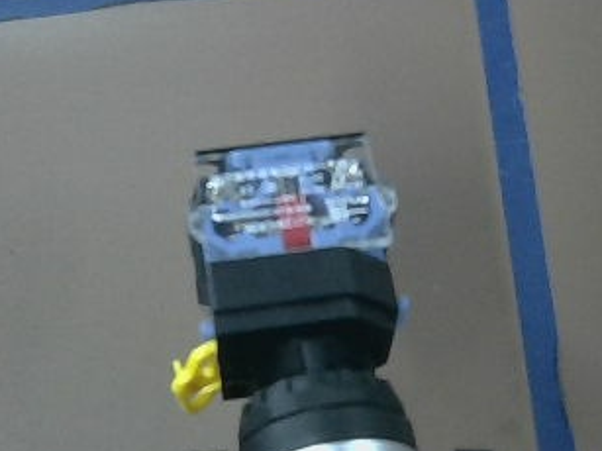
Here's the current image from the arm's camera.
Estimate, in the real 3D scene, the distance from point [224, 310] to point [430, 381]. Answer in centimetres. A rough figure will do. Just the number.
11
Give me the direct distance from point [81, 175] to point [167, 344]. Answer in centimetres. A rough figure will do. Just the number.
6
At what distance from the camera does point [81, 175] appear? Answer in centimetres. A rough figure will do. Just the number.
27
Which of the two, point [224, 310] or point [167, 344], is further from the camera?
point [167, 344]
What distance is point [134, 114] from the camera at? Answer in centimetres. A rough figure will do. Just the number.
28
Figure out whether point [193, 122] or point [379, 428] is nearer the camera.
point [379, 428]
